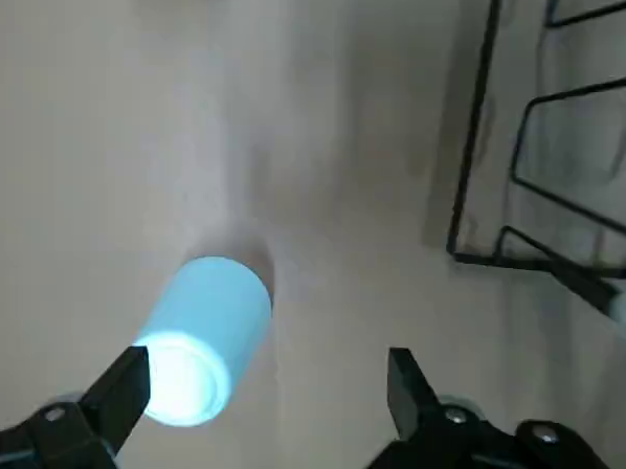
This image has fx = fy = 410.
1. Tell me how to nudge the arm so it's aiming right at the cup holder near (x=542, y=260). In mm, please. Count right and down as positive.
+158, -17
2. In the direction the gripper is pointing, how far off is the light blue cup near (x=207, y=333) in mm?
42
3. Is the light blue cup near (x=207, y=333) leftwards compared to the claw?
Yes
4. How much more must the gripper move forward for its fingers to be level with the cup holder near (x=542, y=260) in mm?
93
